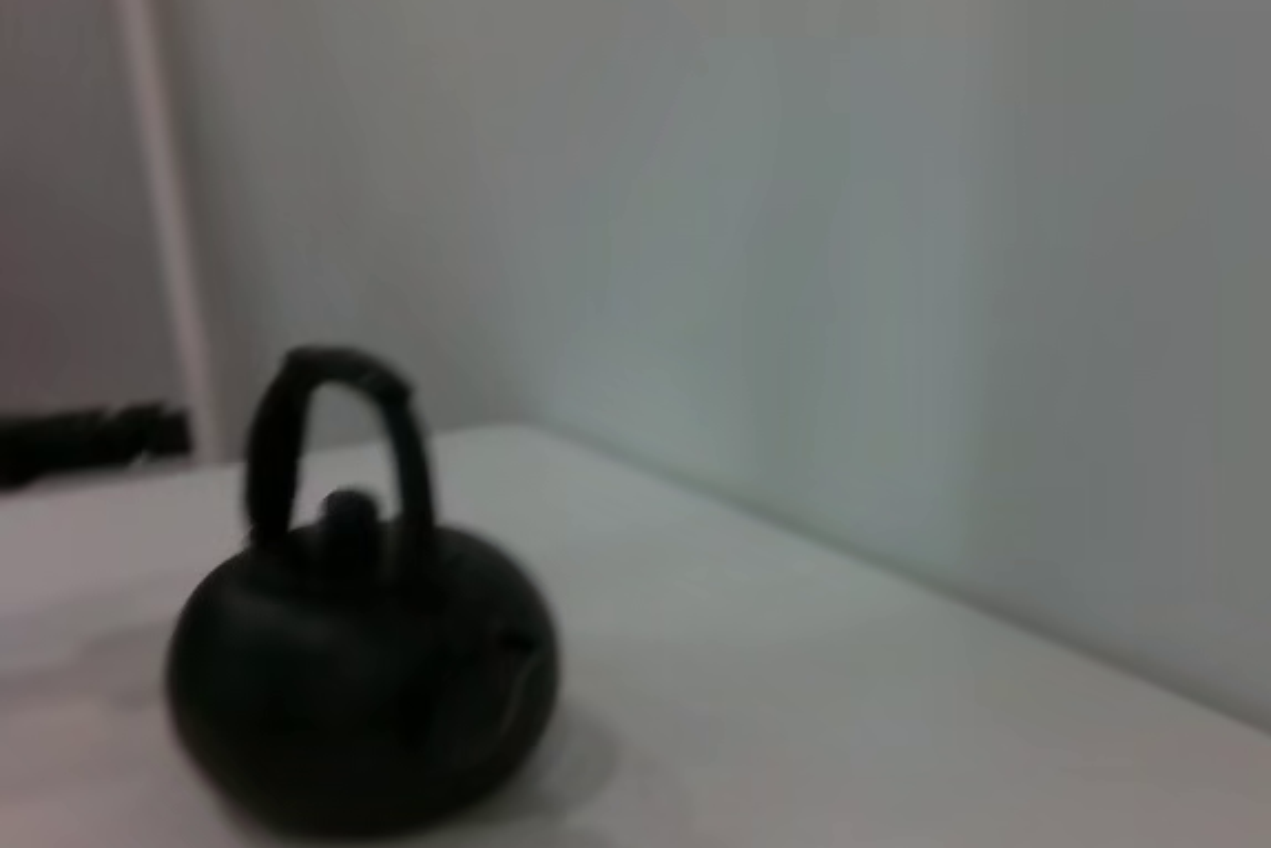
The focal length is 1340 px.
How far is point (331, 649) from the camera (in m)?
0.410
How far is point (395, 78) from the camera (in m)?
0.935
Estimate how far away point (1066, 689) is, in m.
0.530
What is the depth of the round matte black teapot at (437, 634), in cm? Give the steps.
Real size ≈ 11.5 cm
Edges: (231, 558), (559, 679)
Size in pixels = sqrt((559 - 231)^2 + (679 - 558)^2) = 350 px
Distance = focal length * real size / size in pixels = 1340 * 11.5 / 350 = 44.0 cm
